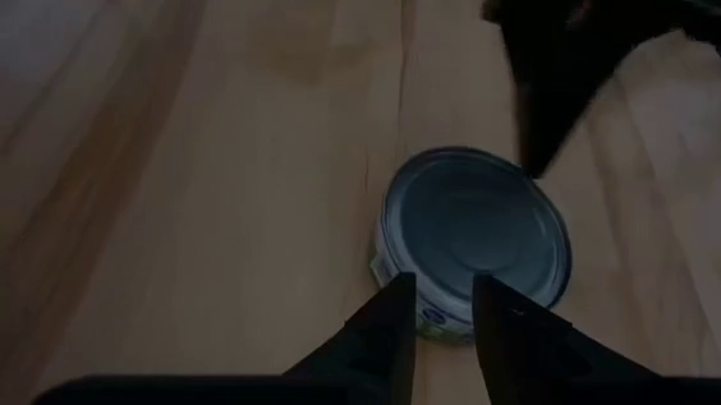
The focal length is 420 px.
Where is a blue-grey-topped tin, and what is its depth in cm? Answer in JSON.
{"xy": [469, 224], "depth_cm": 17.6}
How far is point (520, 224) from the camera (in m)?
0.182
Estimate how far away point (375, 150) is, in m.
0.223
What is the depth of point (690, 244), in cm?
26.0
